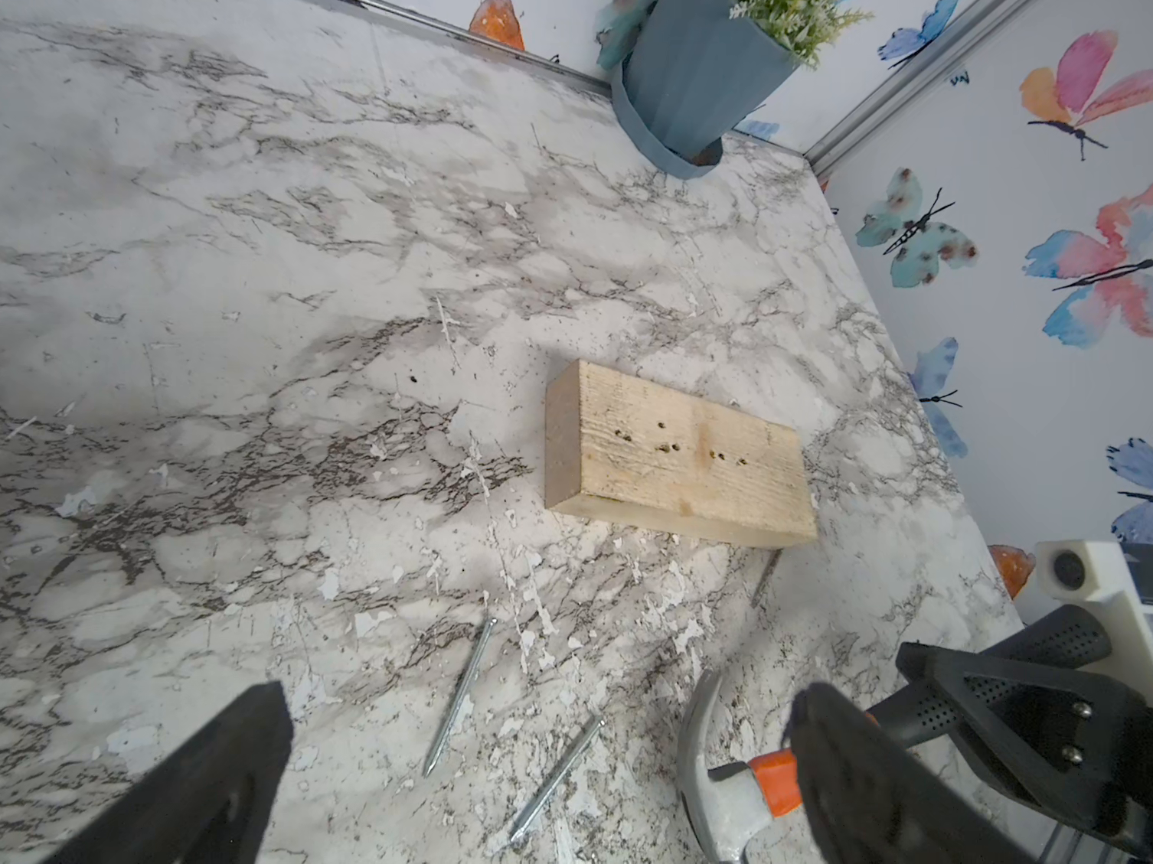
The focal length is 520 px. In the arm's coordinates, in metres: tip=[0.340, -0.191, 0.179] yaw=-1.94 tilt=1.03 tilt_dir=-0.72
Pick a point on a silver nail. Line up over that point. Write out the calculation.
Silver nail: at (474, 661)
Where the gripper would land: (341, 700)
Gap right in the image: about 0.060 m
Gap up in the image: about 0.015 m
Image right, in the arm's axes = (cos(yaw), sin(yaw)) = (cos(-1.94), sin(-1.94)) = (-0.361, -0.933)
Image up, in the arm's axes = (-sin(yaw), cos(yaw)) = (0.933, -0.361)
Move = gap right * image right + gap up * image up = 0.060 * (-0.361, -0.933) + 0.015 * (0.933, -0.361) = (-0.008, -0.061) m
New position = tip + move = (0.340, -0.191) + (-0.008, -0.061) = (0.332, -0.252) m
Distance to move = sqrt((-0.008)^2 + (-0.061)^2) = 0.062 m
Lined up before the move (within 0.02 m)? 0.062 >= 0.02, so no
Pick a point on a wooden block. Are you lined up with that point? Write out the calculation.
Wooden block: at (658, 457)
Where the gripper would land: (341, 700)
Gap right in the image: about 0.156 m
Gap up in the image: about 0.119 m
Image right, in the arm's axes = (cos(yaw), sin(yaw)) = (cos(-1.94), sin(-1.94)) = (-0.361, -0.933)
Image up, in the arm's axes = (-sin(yaw), cos(yaw)) = (0.933, -0.361)
Move = gap right * image right + gap up * image up = 0.156 * (-0.361, -0.933) + 0.119 * (0.933, -0.361) = (0.055, -0.189) m
New position = tip + move = (0.340, -0.191) + (0.055, -0.189) = (0.395, -0.380) m
Distance to move = sqrt(0.055^2 + (-0.189)^2) = 0.197 m
Lined up (within 0.02 m)? 0.197 >= 0.02, so no
